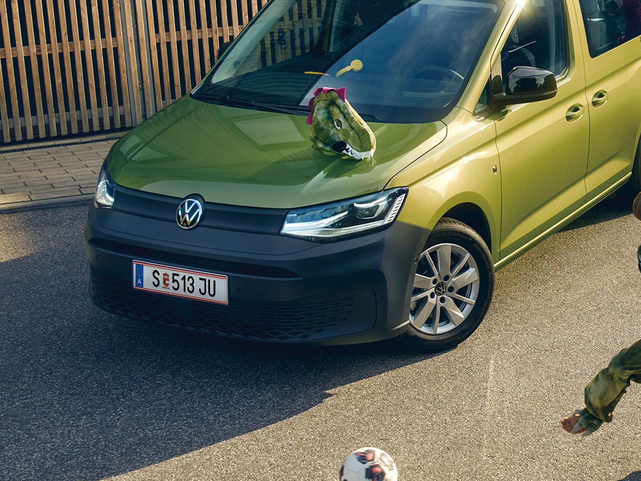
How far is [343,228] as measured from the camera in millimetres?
6262

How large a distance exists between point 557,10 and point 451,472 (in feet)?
10.7

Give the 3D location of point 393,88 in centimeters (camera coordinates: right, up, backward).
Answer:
(40, 82, -708)

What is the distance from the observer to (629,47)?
333 inches

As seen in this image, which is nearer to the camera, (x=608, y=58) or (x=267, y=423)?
(x=267, y=423)

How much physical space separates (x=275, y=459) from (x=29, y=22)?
21.7ft

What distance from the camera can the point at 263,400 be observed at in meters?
6.38

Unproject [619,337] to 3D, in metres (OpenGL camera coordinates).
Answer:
(1.59, -0.52, -6.91)

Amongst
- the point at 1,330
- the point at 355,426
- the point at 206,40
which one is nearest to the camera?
the point at 355,426

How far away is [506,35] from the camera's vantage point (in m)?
7.20

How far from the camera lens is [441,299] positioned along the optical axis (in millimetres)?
6752

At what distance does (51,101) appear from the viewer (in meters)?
11.6

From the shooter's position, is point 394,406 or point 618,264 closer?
point 394,406

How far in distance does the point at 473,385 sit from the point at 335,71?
1.99m

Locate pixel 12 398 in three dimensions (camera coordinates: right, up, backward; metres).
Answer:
(-1.48, -0.76, -6.58)

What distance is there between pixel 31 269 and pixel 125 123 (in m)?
3.63

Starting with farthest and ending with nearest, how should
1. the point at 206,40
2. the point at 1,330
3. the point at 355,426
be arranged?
the point at 206,40 > the point at 1,330 > the point at 355,426

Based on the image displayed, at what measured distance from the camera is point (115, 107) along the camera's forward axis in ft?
38.7

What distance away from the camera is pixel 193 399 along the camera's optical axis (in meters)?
6.42

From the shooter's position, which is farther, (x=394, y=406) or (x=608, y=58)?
(x=608, y=58)

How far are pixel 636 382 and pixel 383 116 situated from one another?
2185 millimetres

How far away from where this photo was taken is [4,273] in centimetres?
839

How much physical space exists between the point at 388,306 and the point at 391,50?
5.41 feet
